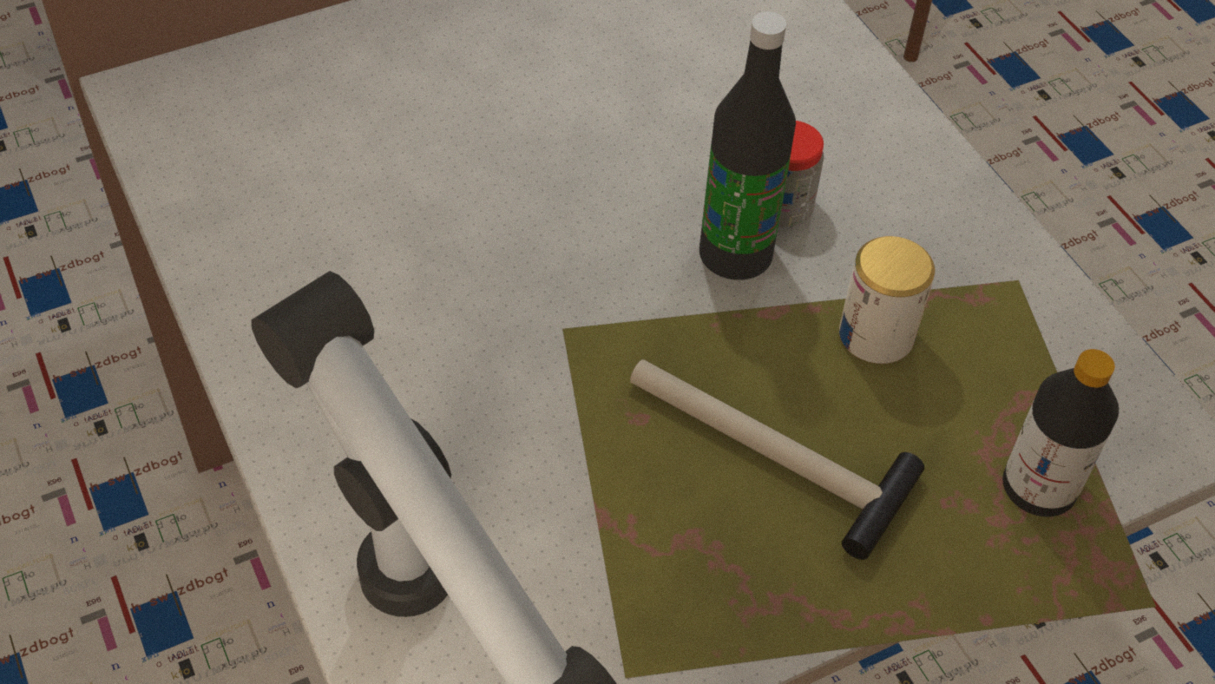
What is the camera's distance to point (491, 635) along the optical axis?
43.22 inches

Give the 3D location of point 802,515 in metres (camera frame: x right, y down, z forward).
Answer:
(0.175, 0.156, 1.383)

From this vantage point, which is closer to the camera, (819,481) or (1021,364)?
(819,481)

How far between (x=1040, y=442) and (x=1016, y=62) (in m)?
1.792

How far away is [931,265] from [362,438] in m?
0.583

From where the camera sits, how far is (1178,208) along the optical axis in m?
2.725

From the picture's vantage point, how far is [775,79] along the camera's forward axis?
4.509ft

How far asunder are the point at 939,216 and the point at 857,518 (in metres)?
0.404

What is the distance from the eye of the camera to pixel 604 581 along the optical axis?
4.384 ft

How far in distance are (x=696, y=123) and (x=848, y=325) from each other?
0.336 meters

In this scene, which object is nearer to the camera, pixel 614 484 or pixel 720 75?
pixel 614 484

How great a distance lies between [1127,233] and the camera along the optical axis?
2.686 meters

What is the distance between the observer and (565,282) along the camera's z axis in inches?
60.74

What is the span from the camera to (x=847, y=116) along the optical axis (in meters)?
1.702

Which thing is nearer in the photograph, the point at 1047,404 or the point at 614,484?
the point at 1047,404

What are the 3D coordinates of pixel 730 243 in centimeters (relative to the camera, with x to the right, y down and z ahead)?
(12.1, -9.7, 151.1)

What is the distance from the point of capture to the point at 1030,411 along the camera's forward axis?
1331mm
